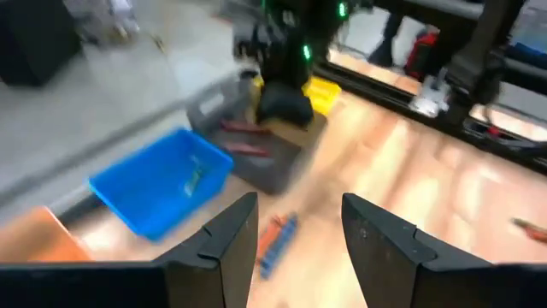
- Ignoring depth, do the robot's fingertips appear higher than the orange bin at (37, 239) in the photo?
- Yes.
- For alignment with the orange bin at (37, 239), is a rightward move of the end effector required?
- No
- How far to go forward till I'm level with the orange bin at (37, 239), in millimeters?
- That'd be 164 mm.
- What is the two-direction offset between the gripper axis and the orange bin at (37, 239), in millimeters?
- Move 283 mm to the left and 141 mm down.
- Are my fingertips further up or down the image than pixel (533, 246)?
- In the image, the fingertips appear further up.
